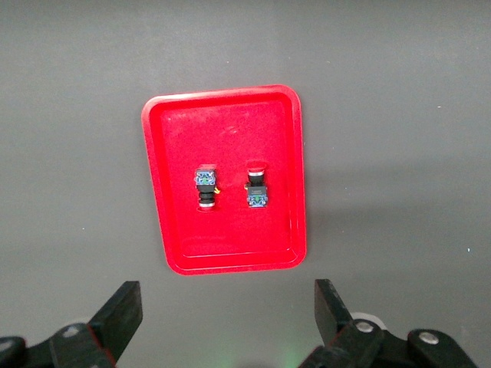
* **Tool tip up/down in camera frame to the red tray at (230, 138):** up
* **the red tray axial distance ahead of gripper:** 38 cm
